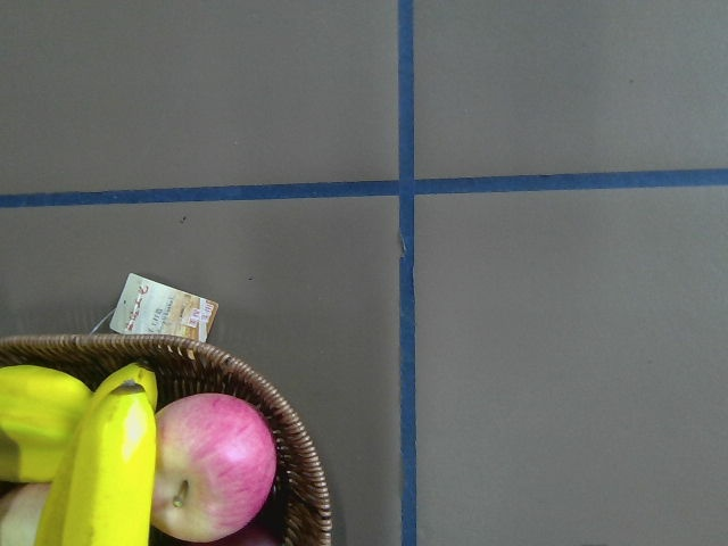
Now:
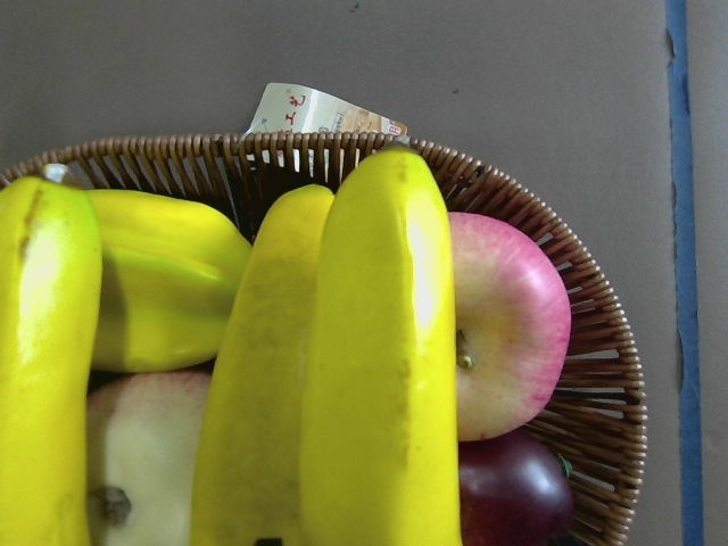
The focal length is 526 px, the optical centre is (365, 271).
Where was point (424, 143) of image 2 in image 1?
[194, 343]
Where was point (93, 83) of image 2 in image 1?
[26, 273]
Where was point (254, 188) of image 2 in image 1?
[107, 359]
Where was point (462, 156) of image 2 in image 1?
[216, 351]
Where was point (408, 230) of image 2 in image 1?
[103, 453]
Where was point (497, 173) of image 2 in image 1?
[238, 363]
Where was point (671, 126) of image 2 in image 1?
[400, 305]
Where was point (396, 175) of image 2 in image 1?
[107, 416]
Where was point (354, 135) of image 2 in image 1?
[152, 337]
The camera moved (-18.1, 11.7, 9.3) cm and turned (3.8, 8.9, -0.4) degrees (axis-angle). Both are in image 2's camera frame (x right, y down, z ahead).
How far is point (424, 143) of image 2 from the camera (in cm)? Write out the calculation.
Same point in image 1: (194, 343)
Lens distortion: small
Without the rotation = (194, 343) rotated by (-3.8, -8.9, 0.4) degrees = (95, 383)
Shift in x = 95 - 424 = -329 px
Pixels from centre = 95 - 365 = -270 px
Depth = (focal length * move right - pixels from centre * move ahead) / shift = (526 * (-18.1) - (-270) * 9.3) / (-329) = (-9520.6 - (-2511)) / (-329) = -7009.6 / (-329) = 21.3 cm
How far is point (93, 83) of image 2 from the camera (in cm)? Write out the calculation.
Same point in image 1: (26, 273)
Lens distortion: small
Without the rotation = (26, 273) rotated by (-3.8, -8.9, 0.4) degrees = (-105, 307)
Shift in y = 307 - 83 = 224 px
Pixels from centre = 307 - 271 = 36 px
Depth = (focal length * move down - pixels from centre * move ahead) / shift = (526 * 11.7 - 36 * 9.3) / 224 = (6154.2 - 334.8) / 224 = 5819.4 / 224 = 26.0 cm
